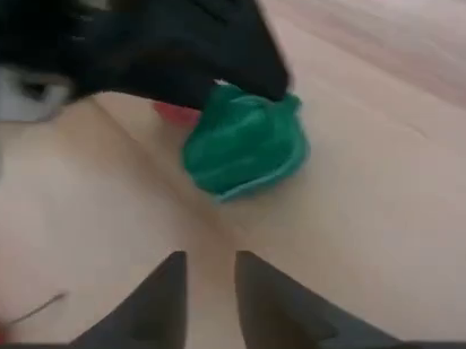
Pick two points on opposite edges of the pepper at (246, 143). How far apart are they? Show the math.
True size ~ 5.1 cm
Opposite edges: (198, 119), (298, 169)
Apparent size = sqrt((298 - 198)**2 + (169 - 119)**2) = 112 px
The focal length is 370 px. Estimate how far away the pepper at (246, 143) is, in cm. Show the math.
Distance = focal length * true size / apparent size = 370 * 5.1 / 112 = 16.8 cm
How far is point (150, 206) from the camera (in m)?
0.204
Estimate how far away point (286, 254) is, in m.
0.162
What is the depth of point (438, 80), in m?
0.165
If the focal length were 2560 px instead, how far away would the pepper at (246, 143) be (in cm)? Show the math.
Distance = focal length * true size / apparent size = 2560 * 5.1 / 112 = 116.6 cm
